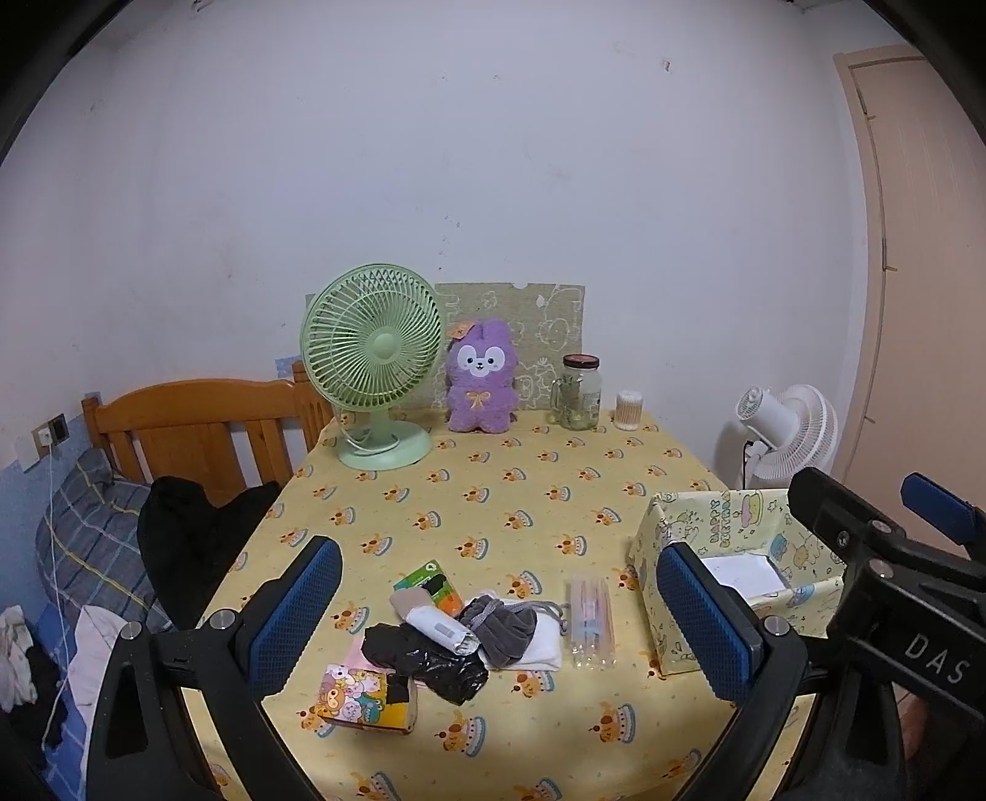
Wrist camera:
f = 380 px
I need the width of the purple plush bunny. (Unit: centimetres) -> 13.0 centimeters.
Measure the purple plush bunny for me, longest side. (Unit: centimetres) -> 22.3 centimeters.
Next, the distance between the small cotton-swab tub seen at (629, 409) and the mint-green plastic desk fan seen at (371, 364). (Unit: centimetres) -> 50.1 centimeters.
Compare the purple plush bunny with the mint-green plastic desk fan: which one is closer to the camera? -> The mint-green plastic desk fan.
